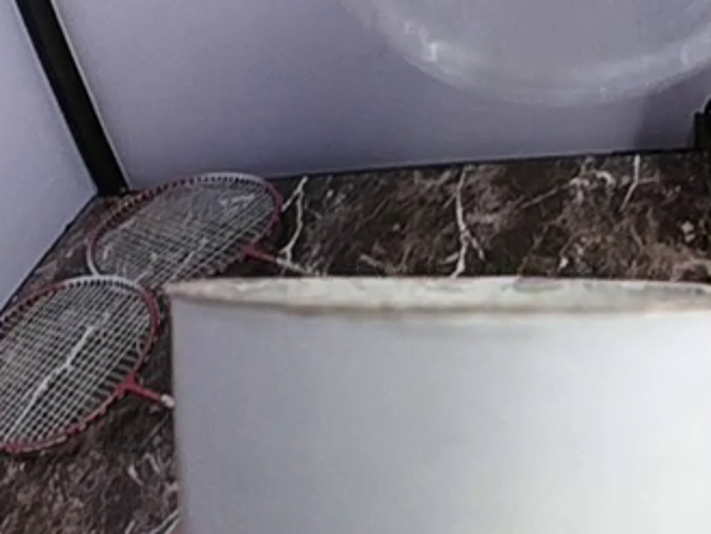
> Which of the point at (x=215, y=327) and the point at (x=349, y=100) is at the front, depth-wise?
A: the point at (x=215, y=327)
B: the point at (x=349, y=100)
A: the point at (x=215, y=327)
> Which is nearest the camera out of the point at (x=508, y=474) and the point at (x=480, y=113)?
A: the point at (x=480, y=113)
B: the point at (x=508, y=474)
B: the point at (x=508, y=474)
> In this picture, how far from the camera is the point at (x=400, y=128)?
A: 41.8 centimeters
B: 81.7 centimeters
B: 81.7 centimeters
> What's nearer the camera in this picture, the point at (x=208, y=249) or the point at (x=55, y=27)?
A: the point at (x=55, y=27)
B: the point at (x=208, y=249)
B: the point at (x=208, y=249)
